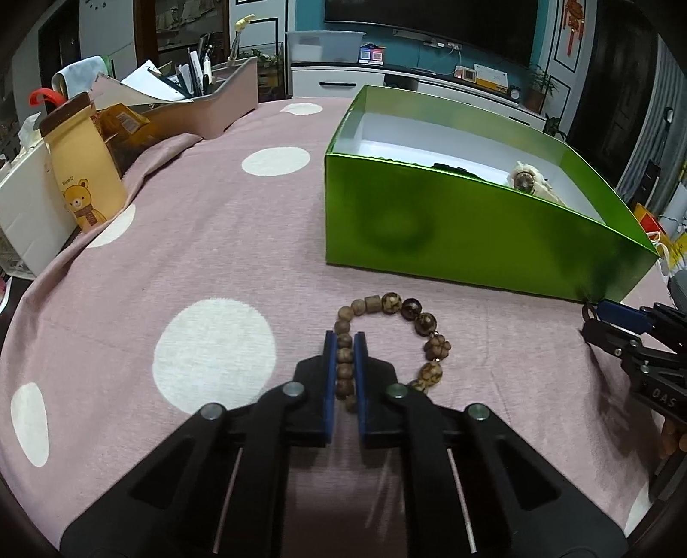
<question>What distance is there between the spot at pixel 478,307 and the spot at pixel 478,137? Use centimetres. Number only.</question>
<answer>22.3</answer>
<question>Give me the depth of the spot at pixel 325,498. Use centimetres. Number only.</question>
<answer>8.1</answer>
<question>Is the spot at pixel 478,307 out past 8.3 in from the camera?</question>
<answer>nope</answer>
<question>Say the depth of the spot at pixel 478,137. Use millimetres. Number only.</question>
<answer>253</answer>
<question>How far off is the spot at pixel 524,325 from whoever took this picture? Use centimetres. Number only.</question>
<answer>14.0</answer>
